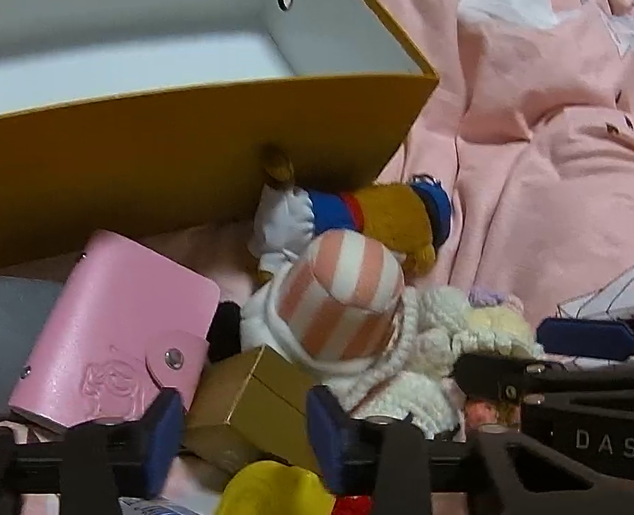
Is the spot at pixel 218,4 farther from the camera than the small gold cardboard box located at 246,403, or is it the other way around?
spot at pixel 218,4
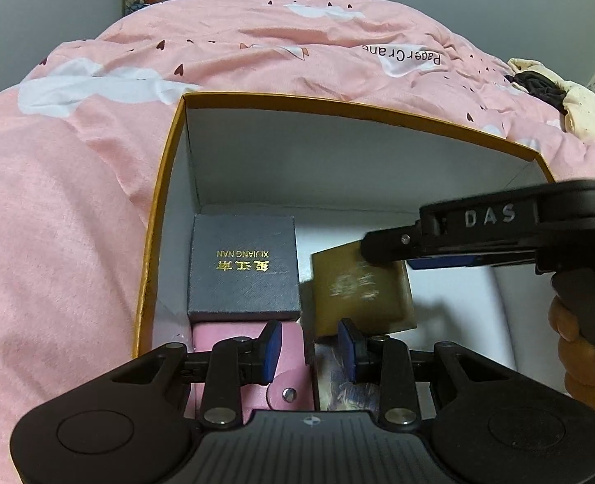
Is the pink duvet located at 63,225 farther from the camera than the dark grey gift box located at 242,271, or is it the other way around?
dark grey gift box
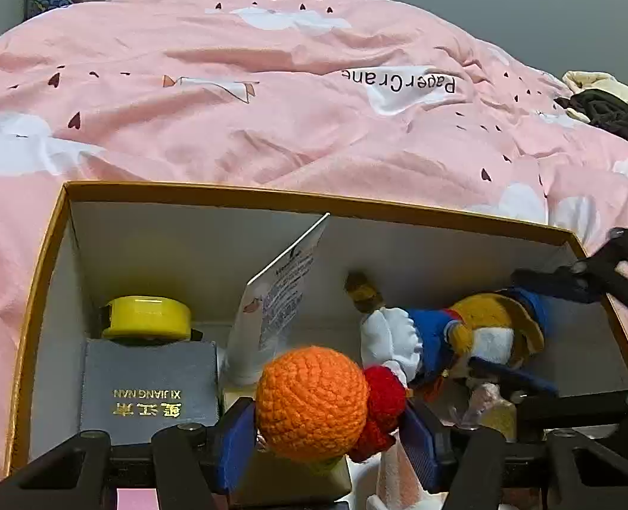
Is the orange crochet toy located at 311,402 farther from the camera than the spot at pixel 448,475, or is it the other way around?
orange crochet toy located at 311,402
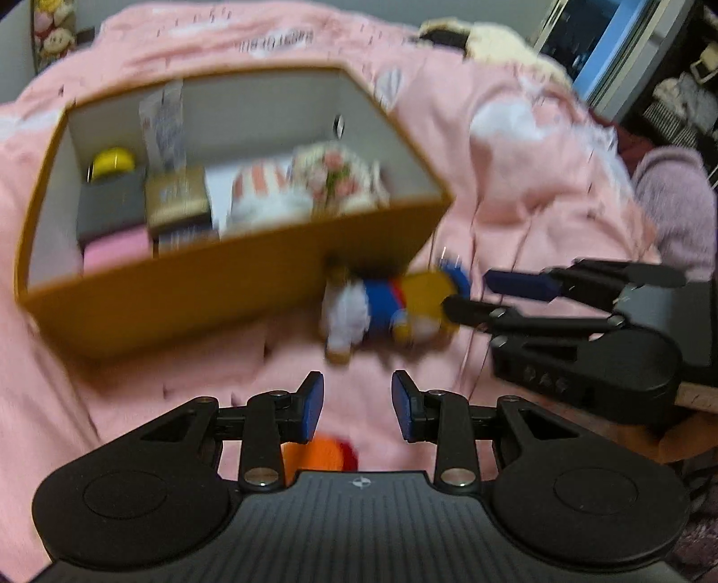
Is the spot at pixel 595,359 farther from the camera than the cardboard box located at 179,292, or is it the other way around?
cardboard box located at 179,292
